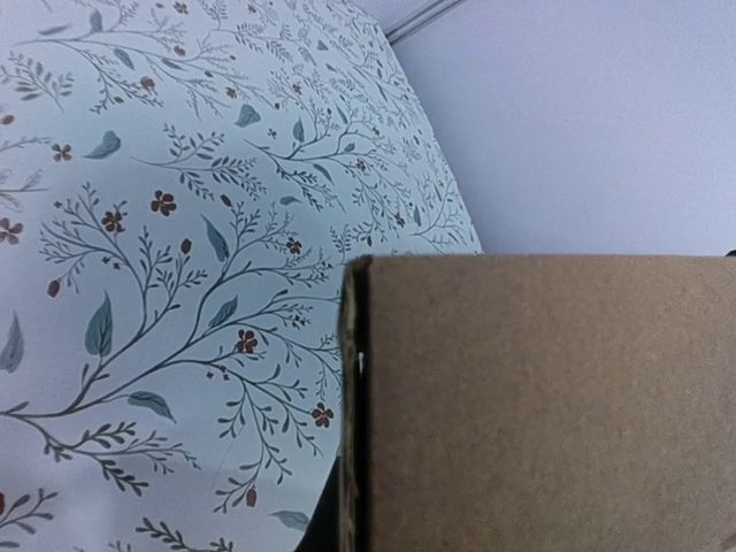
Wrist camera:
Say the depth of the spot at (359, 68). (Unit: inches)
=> 20.1 in
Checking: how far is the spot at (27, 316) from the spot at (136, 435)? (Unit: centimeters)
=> 7.5 cm
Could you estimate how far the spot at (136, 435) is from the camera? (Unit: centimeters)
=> 15.2 cm
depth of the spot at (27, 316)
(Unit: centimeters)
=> 12.8 cm
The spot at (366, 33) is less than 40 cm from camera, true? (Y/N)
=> N
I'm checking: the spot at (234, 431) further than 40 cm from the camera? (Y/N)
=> N
